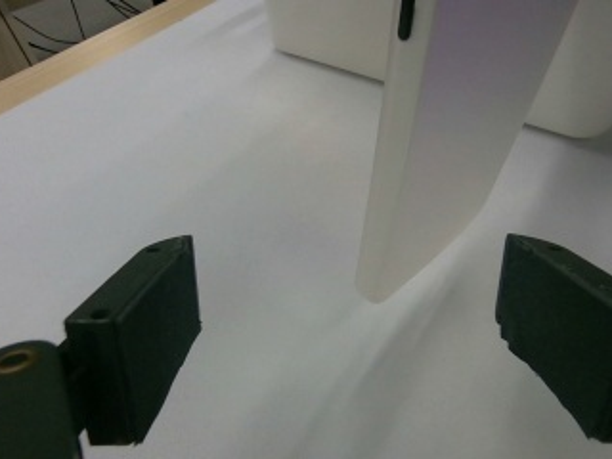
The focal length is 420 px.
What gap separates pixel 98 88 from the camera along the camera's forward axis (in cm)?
33.8

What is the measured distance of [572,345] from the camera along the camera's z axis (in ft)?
0.25

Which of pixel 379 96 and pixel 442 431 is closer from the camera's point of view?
pixel 442 431

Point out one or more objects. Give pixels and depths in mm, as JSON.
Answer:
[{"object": "tray", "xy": [599, 87], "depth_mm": 227}]

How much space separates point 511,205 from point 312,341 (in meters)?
0.14

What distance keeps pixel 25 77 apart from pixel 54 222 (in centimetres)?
23.1

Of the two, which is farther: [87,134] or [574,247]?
[87,134]

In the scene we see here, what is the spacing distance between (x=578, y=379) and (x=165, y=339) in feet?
0.26

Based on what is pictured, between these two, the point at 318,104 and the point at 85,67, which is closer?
the point at 318,104

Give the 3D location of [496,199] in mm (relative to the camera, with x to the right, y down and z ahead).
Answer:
(110, -17, 236)

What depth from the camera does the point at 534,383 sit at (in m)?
0.17

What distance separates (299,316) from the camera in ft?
0.64

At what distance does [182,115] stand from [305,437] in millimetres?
238

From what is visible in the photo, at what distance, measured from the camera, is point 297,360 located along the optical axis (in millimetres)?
181

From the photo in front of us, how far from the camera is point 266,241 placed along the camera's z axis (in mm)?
225

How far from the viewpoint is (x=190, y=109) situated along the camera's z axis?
0.31 m

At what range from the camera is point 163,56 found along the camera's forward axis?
0.37m

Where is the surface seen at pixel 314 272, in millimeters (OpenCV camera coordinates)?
(5, 22, 211)
